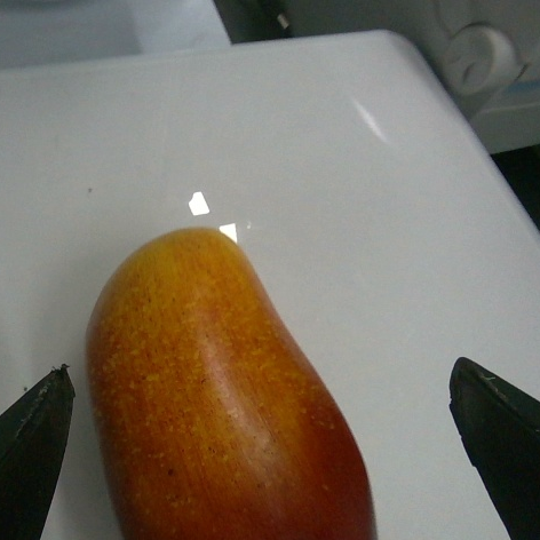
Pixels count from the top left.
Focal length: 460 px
I need the distance between the fingertips and the mango. Measure in m.
0.014 m.
